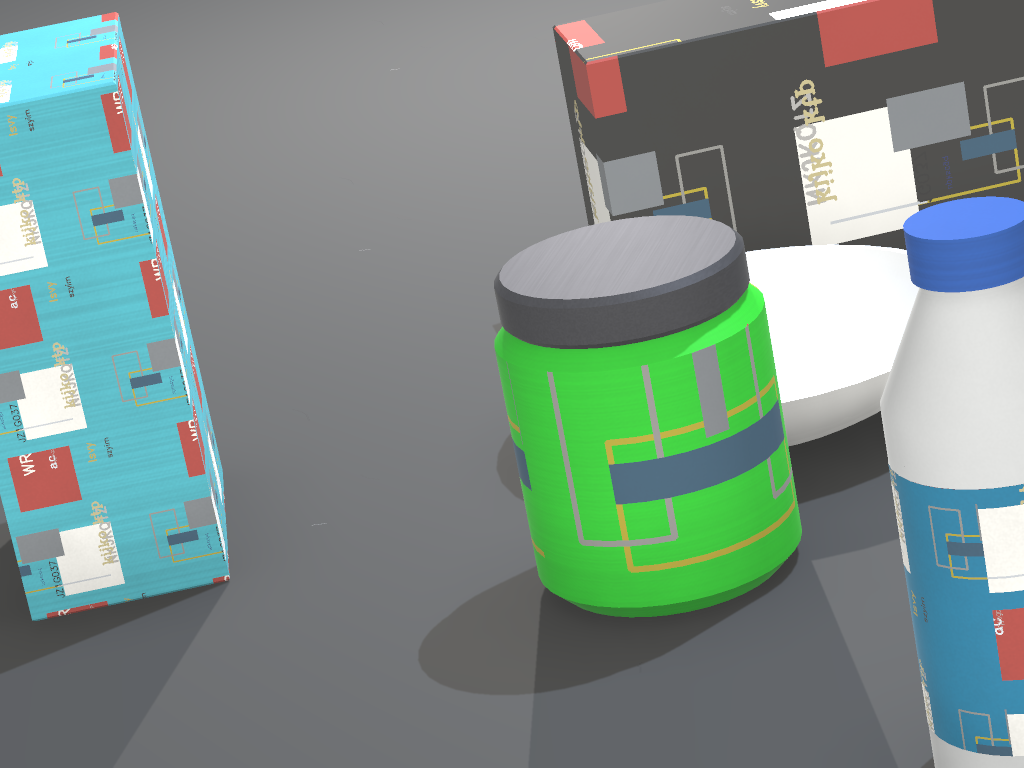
> Is pixel 507,443 nearer to the point the photo was taken from than the jar located at 645,415?
nope
> Is the box located at 95,340 nearer to the point the photo was taken from than pixel 142,94?
yep
> Is pixel 102,377 nearer to the point the photo was taken from than pixel 214,416?
yep
